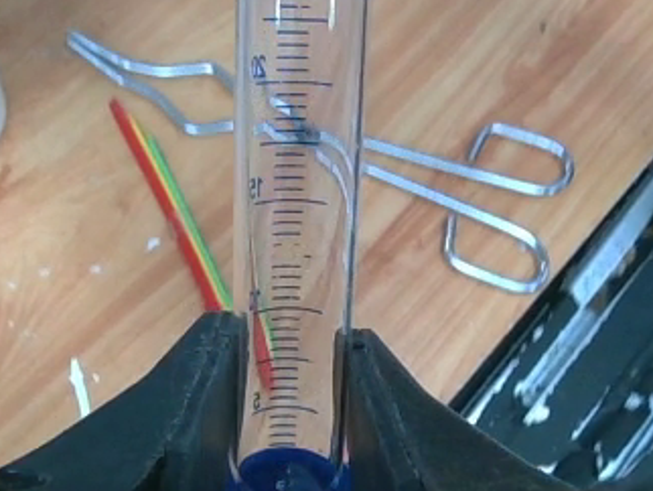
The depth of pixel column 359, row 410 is 0.11m.
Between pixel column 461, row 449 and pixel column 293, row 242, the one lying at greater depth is pixel column 293, row 242.
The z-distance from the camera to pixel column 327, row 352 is 0.14m.
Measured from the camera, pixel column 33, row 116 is 0.35m away.
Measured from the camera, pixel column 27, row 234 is 0.33m away.
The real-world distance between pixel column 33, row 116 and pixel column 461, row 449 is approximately 0.31m.
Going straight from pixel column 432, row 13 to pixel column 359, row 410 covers 0.32m.
